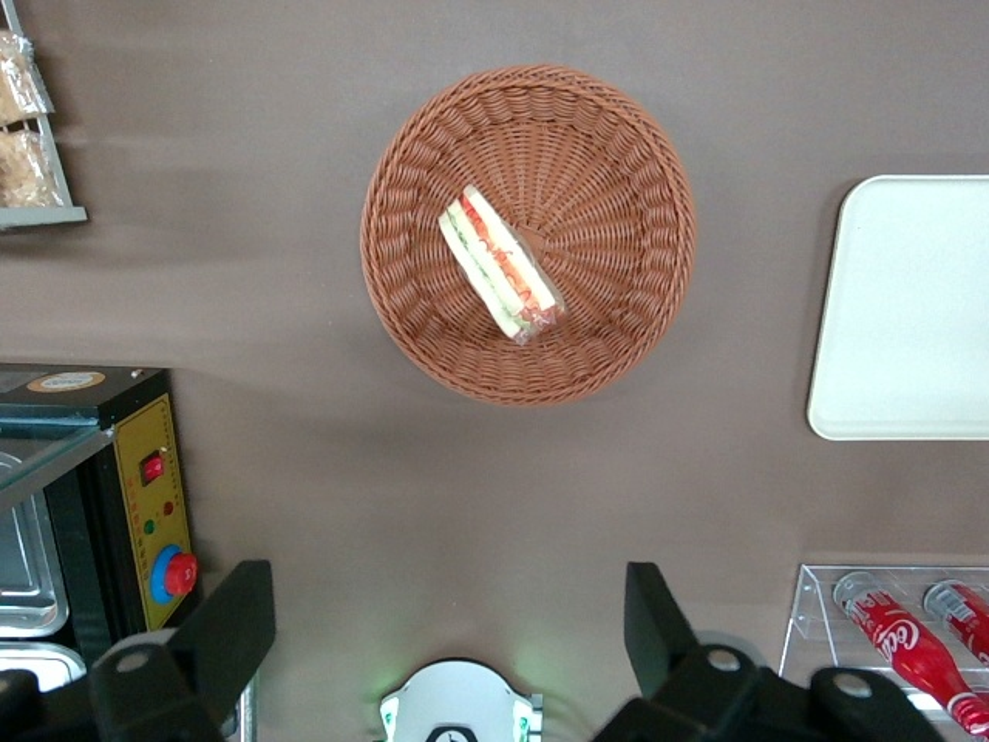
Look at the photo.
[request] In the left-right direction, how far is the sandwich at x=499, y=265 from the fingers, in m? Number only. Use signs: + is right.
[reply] 0.015
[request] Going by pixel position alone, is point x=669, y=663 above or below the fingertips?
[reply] below
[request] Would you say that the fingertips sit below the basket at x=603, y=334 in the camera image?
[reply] yes
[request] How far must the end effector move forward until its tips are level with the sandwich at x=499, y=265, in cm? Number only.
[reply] 34.5
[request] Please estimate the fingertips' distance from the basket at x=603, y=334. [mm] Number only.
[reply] 442
